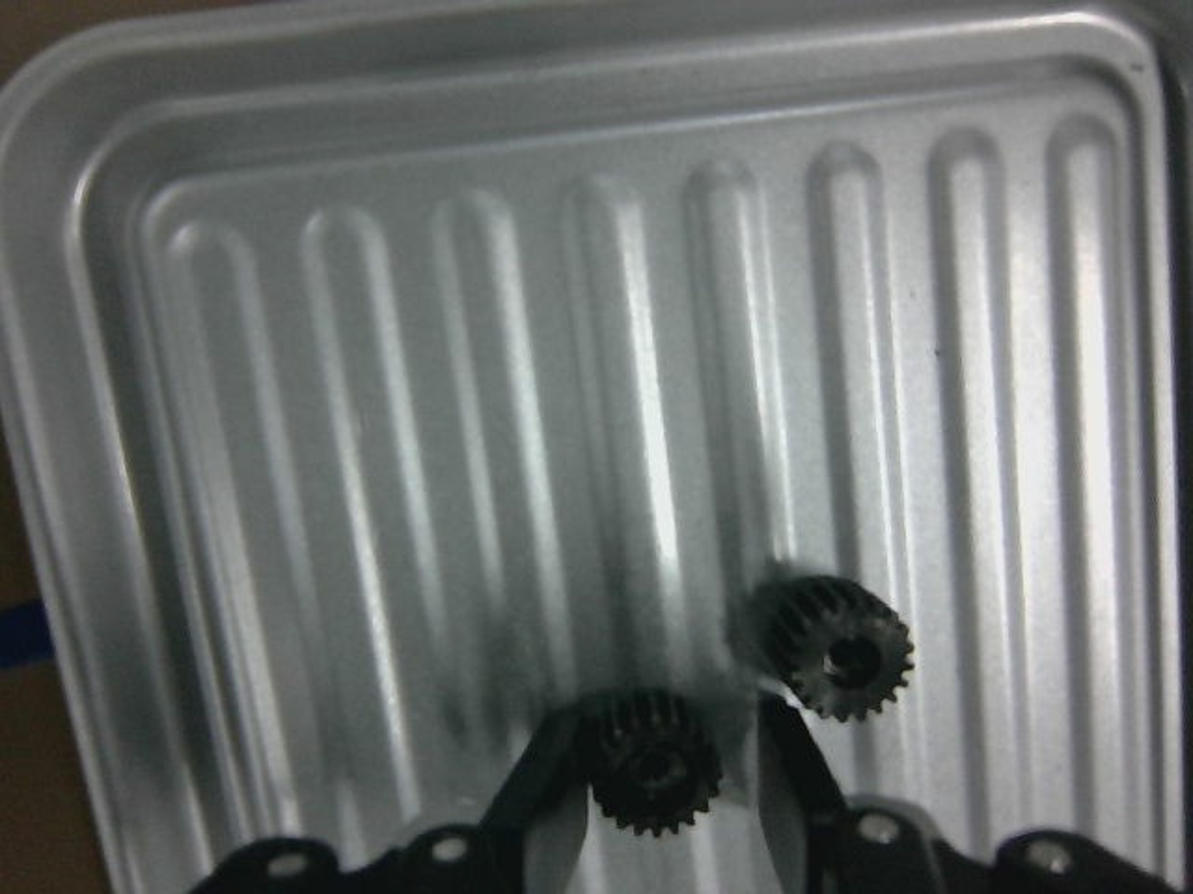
width of the small black bearing gear at pixel (653, 762) (inches): 0.8
